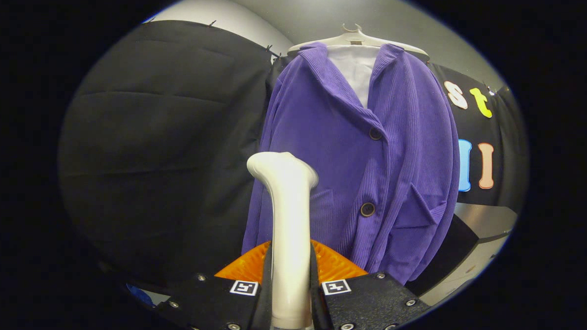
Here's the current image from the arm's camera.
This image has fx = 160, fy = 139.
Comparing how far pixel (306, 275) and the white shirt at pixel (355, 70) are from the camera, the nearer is pixel (306, 275).
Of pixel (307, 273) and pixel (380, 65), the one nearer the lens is pixel (307, 273).
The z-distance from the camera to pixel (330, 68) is 25.5 centimeters.
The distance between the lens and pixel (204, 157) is 66.3 centimeters.
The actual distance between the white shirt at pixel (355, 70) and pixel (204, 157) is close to 69.3 centimeters.
